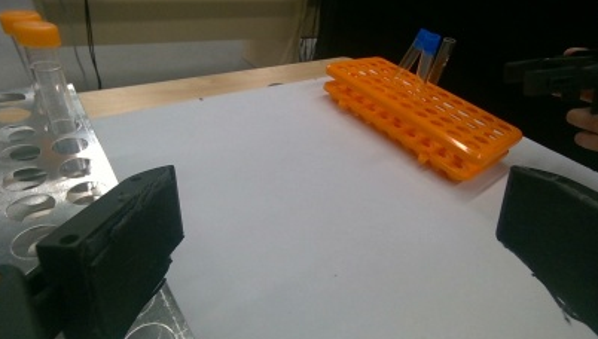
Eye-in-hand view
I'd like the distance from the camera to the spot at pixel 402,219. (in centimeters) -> 30.4
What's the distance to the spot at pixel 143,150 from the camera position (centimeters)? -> 31.6
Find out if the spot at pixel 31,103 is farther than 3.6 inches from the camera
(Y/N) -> Y.
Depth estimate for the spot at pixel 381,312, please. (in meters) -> 0.224
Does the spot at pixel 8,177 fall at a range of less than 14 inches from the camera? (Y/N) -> Y.
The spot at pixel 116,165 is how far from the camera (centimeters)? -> 29.4
